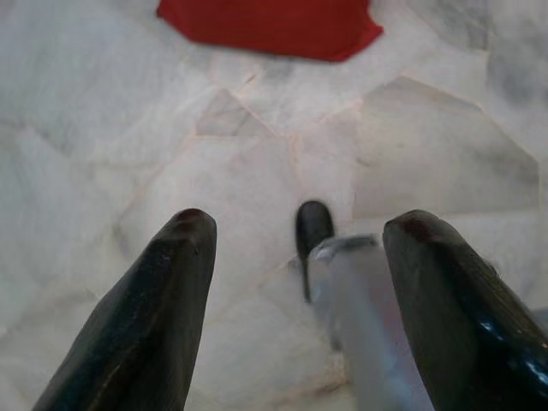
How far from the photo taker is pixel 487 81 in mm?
638

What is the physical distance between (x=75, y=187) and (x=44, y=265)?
16.0cm

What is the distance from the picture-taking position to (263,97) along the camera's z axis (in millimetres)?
641

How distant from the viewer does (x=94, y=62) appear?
2.139 ft

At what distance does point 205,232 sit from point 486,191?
2.274ft

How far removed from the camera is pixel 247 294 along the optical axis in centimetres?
65.3

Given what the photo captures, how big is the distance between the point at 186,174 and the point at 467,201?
0.53m

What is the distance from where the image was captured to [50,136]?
2.157ft

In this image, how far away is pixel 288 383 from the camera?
65.7 centimetres

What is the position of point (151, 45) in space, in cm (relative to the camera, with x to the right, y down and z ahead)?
(-23.1, -29.3, 64.5)

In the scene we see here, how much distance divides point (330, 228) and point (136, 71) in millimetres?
462

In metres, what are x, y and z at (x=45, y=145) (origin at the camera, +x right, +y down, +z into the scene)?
(-0.437, -0.108, 0.658)

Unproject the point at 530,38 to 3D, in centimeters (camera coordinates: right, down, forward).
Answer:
(46.4, -29.9, 63.3)

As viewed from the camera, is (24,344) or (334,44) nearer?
(334,44)

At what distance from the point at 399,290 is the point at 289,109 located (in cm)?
58.1

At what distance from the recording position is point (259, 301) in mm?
653

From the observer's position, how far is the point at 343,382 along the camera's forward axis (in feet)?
2.15

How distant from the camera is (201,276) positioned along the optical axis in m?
0.08

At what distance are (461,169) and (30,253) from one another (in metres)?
0.83
